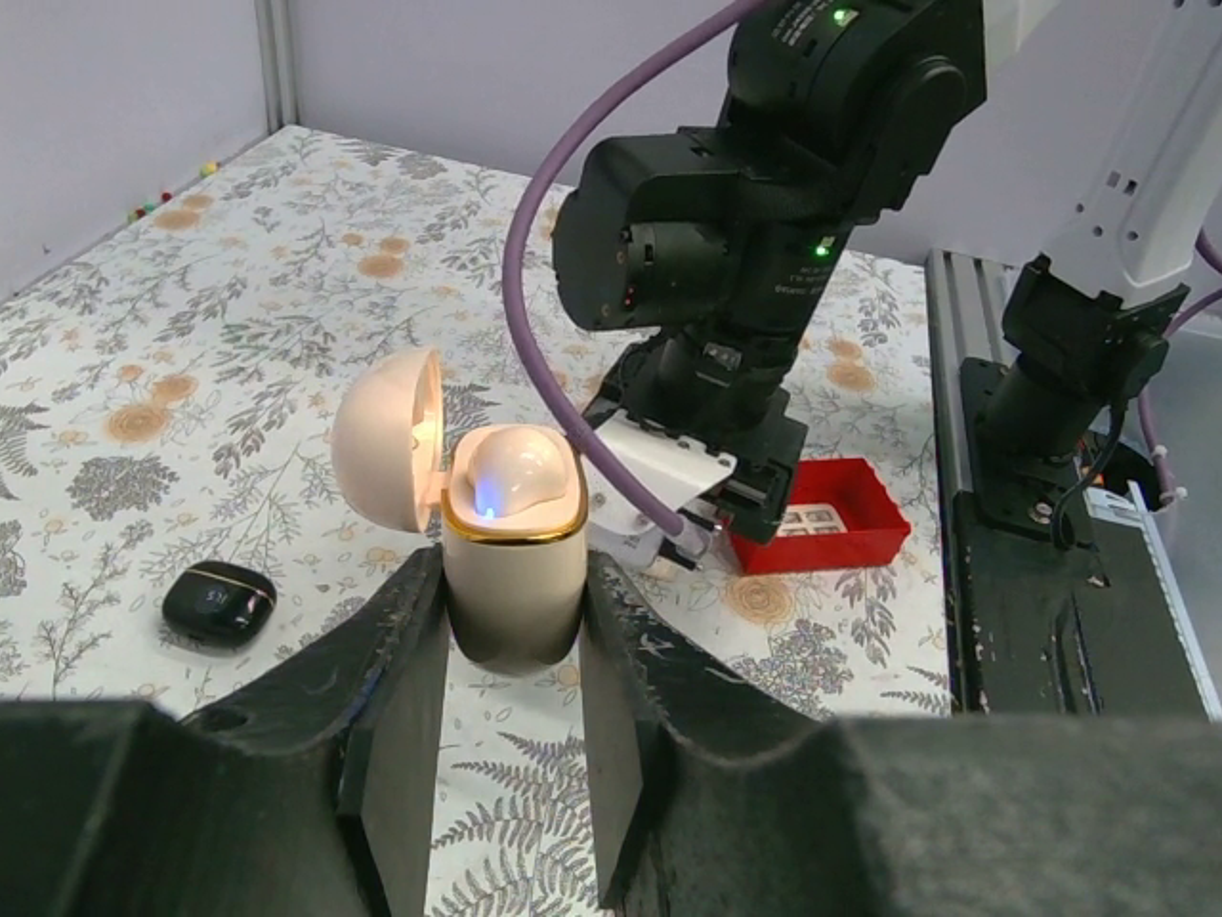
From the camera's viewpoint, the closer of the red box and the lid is the lid.
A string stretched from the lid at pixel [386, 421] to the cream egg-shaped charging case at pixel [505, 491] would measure 2 cm.
